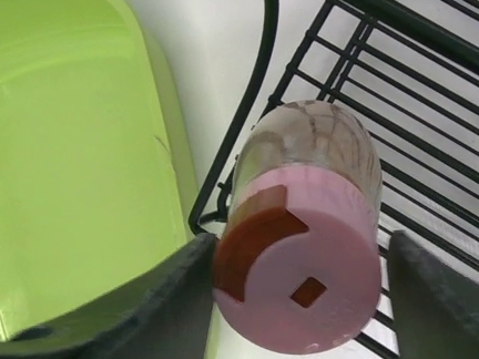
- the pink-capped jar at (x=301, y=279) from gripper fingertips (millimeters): 26
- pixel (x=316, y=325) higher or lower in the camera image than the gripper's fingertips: lower
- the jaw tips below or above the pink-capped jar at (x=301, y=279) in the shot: above
